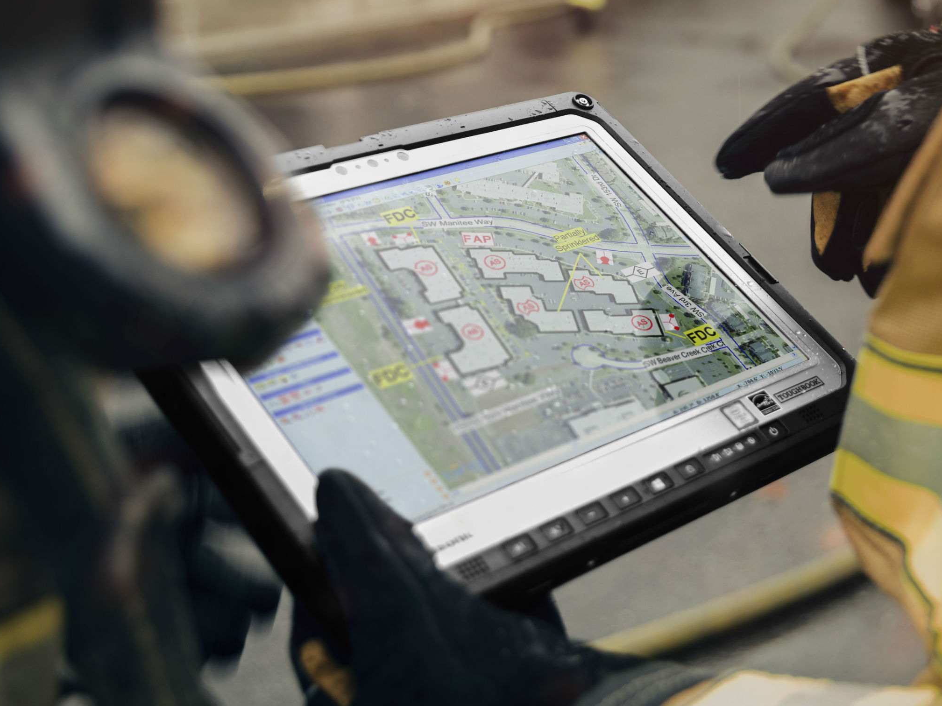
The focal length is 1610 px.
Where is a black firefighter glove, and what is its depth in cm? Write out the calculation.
Pixel: (853, 137)
Opposite edges: (811, 240), (941, 28)
Apparent span = sqrt((941 - 811)**2 + (240 - 28)**2) = 249 px
Actual span ~ 10.4 cm
Distance from the camera = focal length * actual span / apparent span = 1610 * 10.4 / 249 = 67.2 cm
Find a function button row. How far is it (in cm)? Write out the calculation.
Pixel: (649, 489)
Opposite edges: (504, 550), (787, 431)
Apparent span = sqrt((787 - 504)**2 + (550 - 431)**2) = 307 px
Actual span ~ 11.1 cm
Distance from the camera = focal length * actual span / apparent span = 1610 * 11.1 / 307 = 58.2 cm
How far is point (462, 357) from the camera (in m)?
0.588
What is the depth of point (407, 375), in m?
0.576
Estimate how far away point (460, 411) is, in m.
0.574
